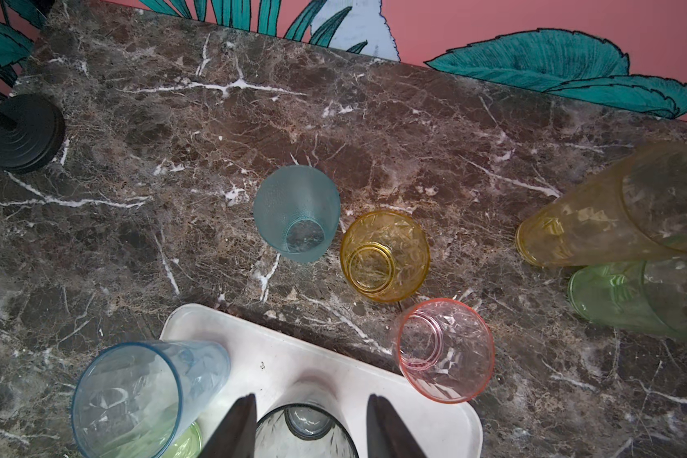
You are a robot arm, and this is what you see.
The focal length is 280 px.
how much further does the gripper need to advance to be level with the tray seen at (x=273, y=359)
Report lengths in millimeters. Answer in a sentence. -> Along the gripper's pointing direction, the tray seen at (x=273, y=359) lies ahead of the fingertips by 182 millimeters.
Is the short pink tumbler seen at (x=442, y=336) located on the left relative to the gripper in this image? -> nope
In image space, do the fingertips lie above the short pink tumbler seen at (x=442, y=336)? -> Nope.
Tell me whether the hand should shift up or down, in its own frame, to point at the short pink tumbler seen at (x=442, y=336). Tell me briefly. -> Shift down.
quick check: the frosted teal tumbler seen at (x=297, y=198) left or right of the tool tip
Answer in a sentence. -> In the photo, the frosted teal tumbler seen at (x=297, y=198) is found to the left of the gripper.
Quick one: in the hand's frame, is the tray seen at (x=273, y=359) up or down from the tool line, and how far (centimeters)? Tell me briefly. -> Shift 16.9 centimeters down.
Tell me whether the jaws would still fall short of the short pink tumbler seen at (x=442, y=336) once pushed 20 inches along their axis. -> nope
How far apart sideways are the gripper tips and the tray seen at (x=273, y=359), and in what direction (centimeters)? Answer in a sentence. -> To be in line with the tray seen at (x=273, y=359), the fingertips should slide 4.5 centimeters left.
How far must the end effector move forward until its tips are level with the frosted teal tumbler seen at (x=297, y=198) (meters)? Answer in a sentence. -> Along the tool axis, the frosted teal tumbler seen at (x=297, y=198) sits beyond the tool tip by 0.183 meters.
